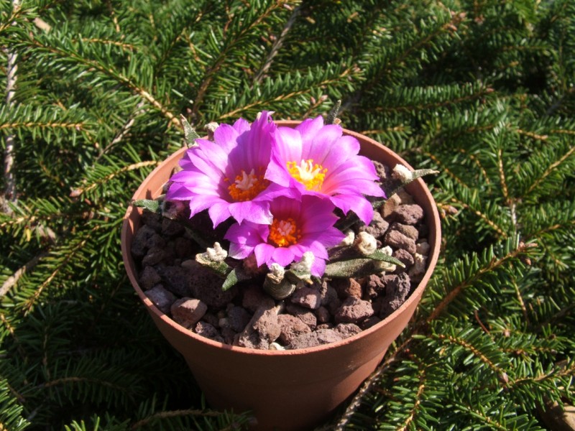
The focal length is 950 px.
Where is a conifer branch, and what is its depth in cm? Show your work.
Pixel: (111, 75)
Endpoints: (34, 39), (180, 125)
Size in pixels = √((180 - 34)² + (125 - 39)²) = 169 px
Real size ≈ 6.4 cm
Distance from the camera = focal length × real size / size in pixels = 950 × 6.4 / 169 = 36.0 cm
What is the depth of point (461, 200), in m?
0.373
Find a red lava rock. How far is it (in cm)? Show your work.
Pixel: (315, 339)
Endpoints: (286, 346), (340, 334)
Size in pixels = √((340 - 286)² + (346 - 334)²) = 55 px
Real size ≈ 1.7 cm
Distance from the camera = focal length × real size / size in pixels = 950 × 1.7 / 55 = 29.4 cm
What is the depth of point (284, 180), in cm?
28.0
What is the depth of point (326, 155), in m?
0.303
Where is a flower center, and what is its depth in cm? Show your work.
Pixel: (247, 186)
Endpoints: (229, 195), (267, 179)
Size in pixels = √((267 - 229)² + (195 - 179)²) = 41 px
Real size ≈ 1.3 cm
Distance from the camera = focal length × real size / size in pixels = 950 × 1.3 / 41 = 30.1 cm
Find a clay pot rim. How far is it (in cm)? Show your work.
Pixel: (302, 350)
Endpoints: (132, 281), (438, 251)
Size in pixels = √((438 - 132)² + (281 - 251)²) = 307 px
Real size ≈ 9.7 cm
Distance from the camera = focal length × real size / size in pixels = 950 × 9.7 / 307 = 30.0 cm
